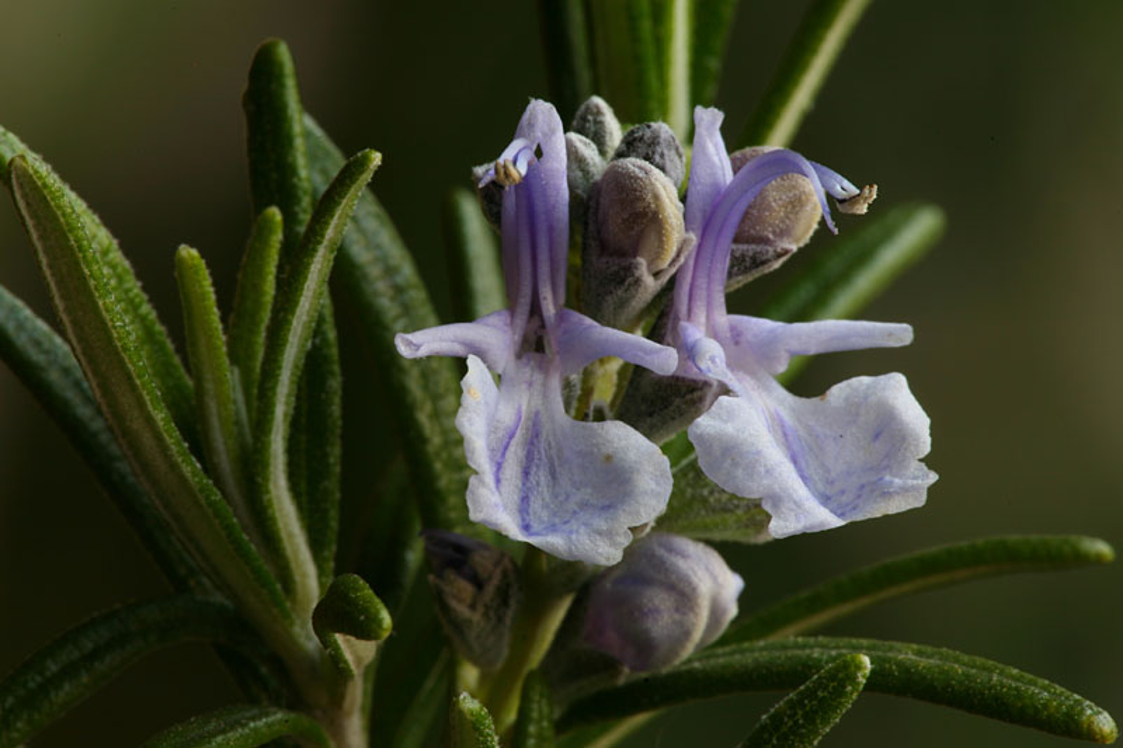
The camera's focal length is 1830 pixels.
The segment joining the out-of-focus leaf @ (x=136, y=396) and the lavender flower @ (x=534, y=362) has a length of 1.7 centimetres.
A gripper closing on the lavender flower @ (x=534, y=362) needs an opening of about 1.1 centimetres.
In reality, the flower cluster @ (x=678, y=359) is 2.3 centimetres wide.
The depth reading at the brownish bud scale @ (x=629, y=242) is 7.7 centimetres.
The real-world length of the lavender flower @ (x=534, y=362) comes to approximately 1.8 centimetres.
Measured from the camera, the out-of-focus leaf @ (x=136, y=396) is 7.7 centimetres away.
